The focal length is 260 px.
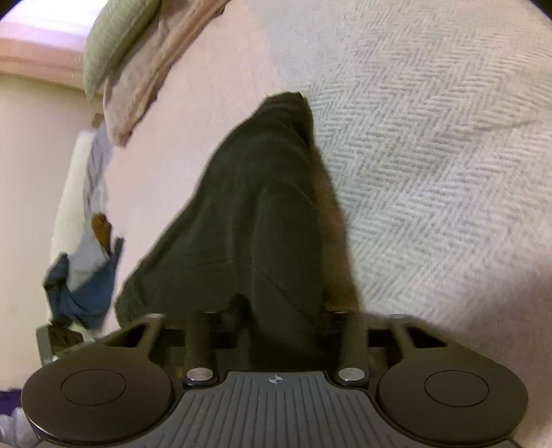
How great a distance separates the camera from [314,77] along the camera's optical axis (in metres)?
0.178

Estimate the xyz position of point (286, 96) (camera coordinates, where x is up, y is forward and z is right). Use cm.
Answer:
(10.2, 16.4, 0.5)

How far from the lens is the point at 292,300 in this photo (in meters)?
0.103

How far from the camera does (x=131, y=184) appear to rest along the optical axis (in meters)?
0.535

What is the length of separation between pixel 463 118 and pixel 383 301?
10.8cm

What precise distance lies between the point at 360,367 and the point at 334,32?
0.240m

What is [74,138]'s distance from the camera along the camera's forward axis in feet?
3.877

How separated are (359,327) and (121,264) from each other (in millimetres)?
594

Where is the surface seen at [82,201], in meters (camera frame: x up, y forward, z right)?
(0.190, 1.017, -1.002)

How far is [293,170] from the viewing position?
0.427ft

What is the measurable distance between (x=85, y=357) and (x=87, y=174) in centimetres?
142.3

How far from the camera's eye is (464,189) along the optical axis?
9.8 centimetres

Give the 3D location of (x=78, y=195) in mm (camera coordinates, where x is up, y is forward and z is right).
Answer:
(223, 1016, -1041)

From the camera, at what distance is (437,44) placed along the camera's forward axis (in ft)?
0.348

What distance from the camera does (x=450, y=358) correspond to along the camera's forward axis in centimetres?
5.7

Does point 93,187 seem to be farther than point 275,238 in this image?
Yes

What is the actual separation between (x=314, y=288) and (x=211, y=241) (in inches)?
3.67

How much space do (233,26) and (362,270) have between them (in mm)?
417

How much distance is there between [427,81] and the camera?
11.3 centimetres

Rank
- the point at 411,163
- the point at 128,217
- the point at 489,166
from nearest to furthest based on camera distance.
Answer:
the point at 489,166, the point at 411,163, the point at 128,217

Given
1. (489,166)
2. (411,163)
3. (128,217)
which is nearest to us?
(489,166)

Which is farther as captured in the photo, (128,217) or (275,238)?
(128,217)

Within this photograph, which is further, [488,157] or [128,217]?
[128,217]
